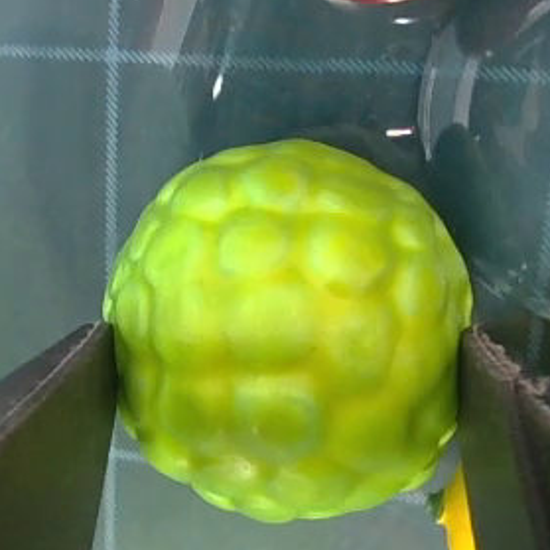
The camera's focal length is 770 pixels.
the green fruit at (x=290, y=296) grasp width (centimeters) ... 6.4
